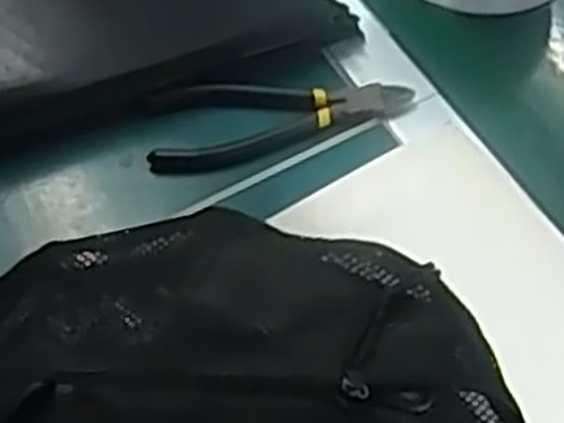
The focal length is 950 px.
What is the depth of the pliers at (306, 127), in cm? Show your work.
Edge pixels: (147, 156), (415, 92)
Physical size across the view ≈ 16.1 cm
Apparent size = √((415 - 147)² + (156 - 92)²) = 276 px
Distance from the camera = focal length × physical size / apparent size = 950 × 16.1 / 276 = 55.4 cm
